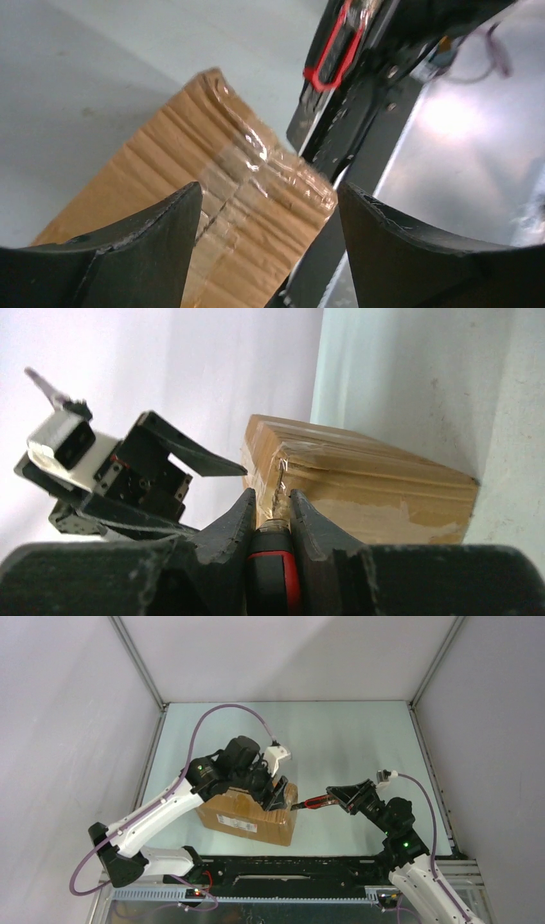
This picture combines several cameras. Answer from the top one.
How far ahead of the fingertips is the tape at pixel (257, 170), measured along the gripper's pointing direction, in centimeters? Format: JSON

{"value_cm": 2.5}

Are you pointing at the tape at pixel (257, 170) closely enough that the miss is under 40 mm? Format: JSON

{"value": true}

